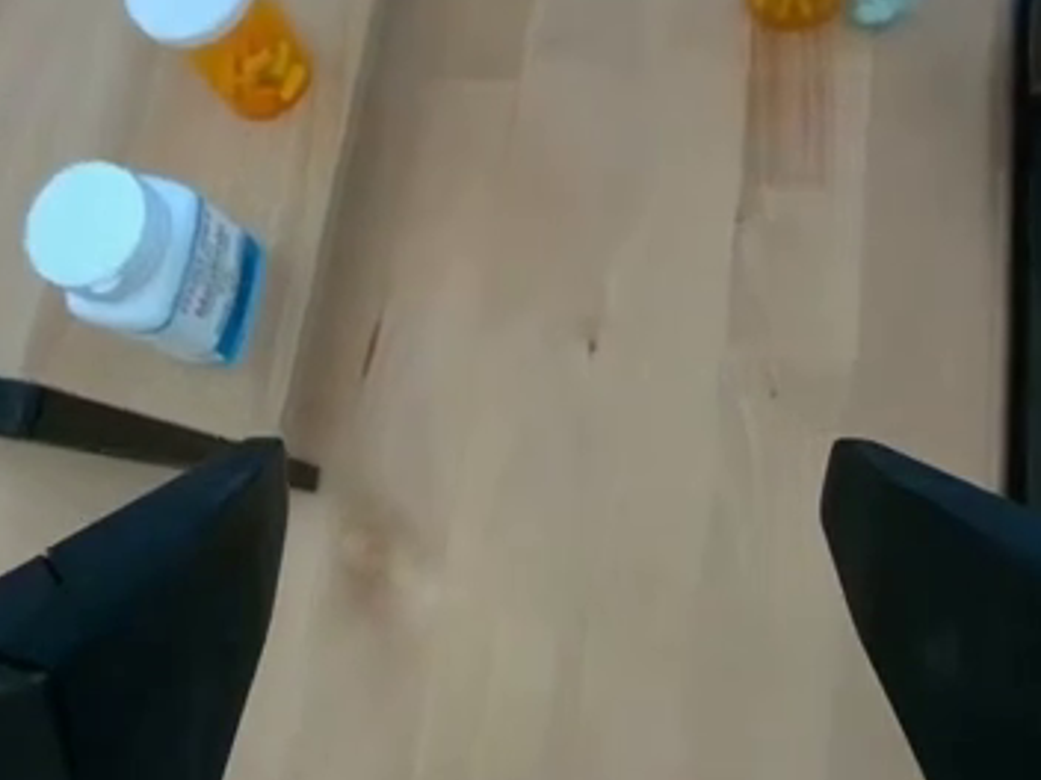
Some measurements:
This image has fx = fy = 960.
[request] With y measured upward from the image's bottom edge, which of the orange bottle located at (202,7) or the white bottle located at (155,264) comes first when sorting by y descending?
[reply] The orange bottle.
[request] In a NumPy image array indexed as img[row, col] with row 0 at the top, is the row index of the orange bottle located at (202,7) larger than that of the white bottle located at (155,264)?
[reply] No.
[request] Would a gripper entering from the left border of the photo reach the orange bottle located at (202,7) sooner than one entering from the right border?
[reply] Yes.
